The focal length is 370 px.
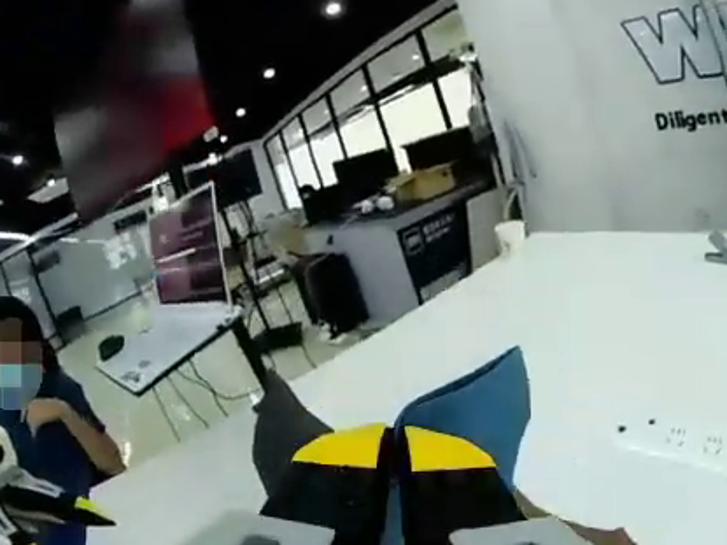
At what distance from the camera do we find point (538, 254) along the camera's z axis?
0.808m

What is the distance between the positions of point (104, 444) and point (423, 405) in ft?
3.458

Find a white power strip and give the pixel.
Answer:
[722, 452]

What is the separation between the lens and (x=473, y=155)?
97.53 inches

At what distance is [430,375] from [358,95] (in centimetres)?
455.3

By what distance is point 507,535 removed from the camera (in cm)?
5.2

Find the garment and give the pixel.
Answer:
(477, 407)

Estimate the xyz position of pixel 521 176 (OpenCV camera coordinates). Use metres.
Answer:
(1.078, -0.658, 2.318)

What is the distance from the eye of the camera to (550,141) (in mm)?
2105

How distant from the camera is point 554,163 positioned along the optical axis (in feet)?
7.069

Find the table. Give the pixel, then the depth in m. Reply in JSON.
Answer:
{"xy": [642, 326], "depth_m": 0.409}

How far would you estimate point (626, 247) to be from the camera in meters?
0.654

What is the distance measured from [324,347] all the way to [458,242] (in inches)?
45.10

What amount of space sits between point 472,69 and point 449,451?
266.4 cm

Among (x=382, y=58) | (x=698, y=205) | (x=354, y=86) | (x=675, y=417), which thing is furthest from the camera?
(x=354, y=86)

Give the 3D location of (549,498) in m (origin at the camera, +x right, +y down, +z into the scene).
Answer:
(0.159, 0.201, 0.251)

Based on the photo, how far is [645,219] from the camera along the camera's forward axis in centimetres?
193.2

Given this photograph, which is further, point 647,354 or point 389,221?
point 389,221

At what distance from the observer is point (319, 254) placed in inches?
108.11

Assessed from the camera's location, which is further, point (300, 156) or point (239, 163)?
point (300, 156)
